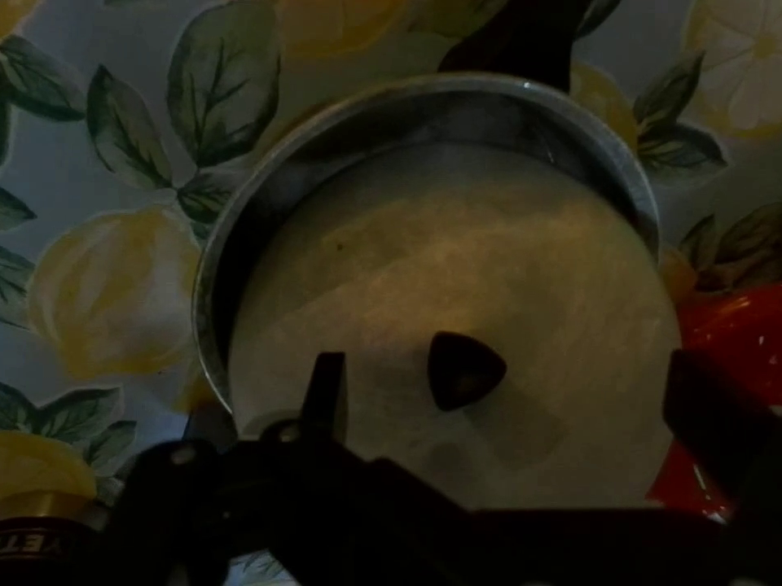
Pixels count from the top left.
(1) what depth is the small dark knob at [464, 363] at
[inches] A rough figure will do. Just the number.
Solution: 6
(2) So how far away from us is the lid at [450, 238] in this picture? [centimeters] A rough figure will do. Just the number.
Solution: 20
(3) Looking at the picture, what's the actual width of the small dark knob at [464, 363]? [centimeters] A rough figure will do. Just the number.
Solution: 2
